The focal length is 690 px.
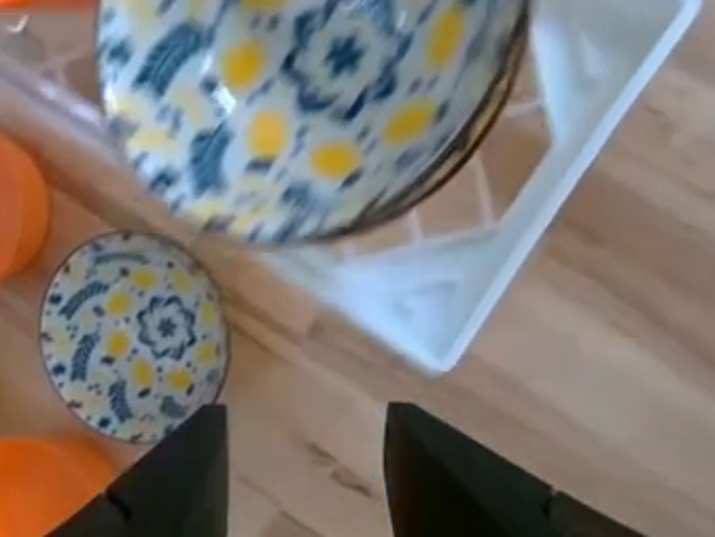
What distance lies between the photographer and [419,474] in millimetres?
86

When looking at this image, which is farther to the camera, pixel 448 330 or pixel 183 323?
pixel 183 323

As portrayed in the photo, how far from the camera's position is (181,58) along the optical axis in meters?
0.215

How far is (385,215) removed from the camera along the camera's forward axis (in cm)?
19.3

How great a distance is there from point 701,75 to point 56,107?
300 millimetres

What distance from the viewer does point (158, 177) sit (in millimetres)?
197

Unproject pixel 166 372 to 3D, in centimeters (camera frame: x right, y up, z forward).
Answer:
(-11.8, -6.4, 41.0)

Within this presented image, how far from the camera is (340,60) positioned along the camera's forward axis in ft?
0.767

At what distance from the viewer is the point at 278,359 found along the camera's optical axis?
1.345 ft

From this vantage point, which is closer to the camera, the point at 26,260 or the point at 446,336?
the point at 446,336

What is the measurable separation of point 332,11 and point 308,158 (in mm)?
49

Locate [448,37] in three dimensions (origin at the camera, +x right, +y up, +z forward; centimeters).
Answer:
(2.6, 6.8, 21.3)

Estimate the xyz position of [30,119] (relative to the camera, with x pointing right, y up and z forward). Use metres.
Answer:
(-0.216, 0.099, 0.433)

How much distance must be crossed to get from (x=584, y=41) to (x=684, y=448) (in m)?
0.235

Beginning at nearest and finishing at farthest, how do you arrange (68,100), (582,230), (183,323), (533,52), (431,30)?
(431,30), (533,52), (68,100), (582,230), (183,323)

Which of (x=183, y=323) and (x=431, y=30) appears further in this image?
(x=183, y=323)

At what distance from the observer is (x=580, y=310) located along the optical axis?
0.378 meters

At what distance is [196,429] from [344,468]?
0.332 meters

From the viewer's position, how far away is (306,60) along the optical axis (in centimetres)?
23.5

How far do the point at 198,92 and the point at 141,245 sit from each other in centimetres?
18.1

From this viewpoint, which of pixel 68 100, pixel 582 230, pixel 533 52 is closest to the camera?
pixel 533 52

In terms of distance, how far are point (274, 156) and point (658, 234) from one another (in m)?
0.228

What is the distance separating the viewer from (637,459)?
0.378m
